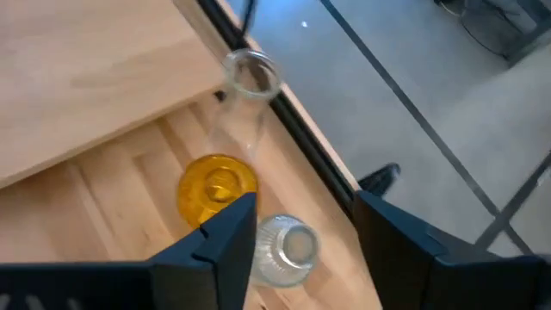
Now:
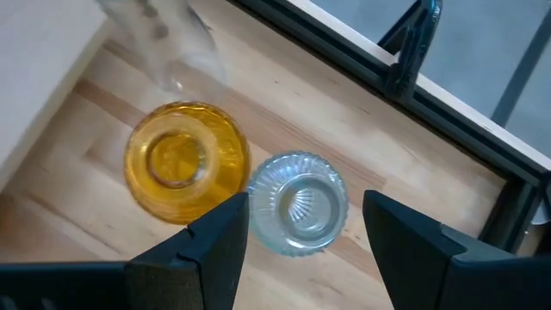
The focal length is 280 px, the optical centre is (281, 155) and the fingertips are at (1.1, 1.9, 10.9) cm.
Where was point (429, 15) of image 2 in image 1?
[389, 176]
